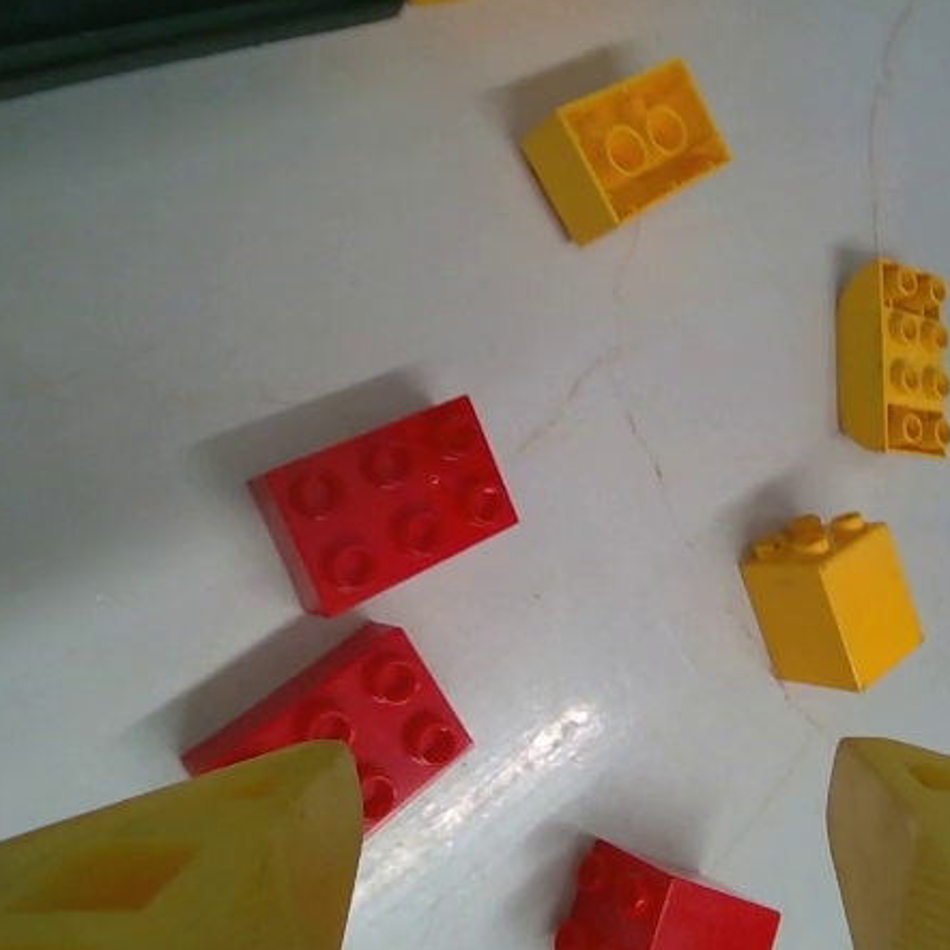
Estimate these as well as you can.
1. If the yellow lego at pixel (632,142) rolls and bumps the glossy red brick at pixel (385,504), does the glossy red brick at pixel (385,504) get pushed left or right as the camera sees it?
Left
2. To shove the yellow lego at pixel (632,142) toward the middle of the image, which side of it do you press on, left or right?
Right
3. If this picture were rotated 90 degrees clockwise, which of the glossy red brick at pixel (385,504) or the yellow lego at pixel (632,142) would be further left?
The glossy red brick
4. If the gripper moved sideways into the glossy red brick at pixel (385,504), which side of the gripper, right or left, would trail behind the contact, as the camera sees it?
Right
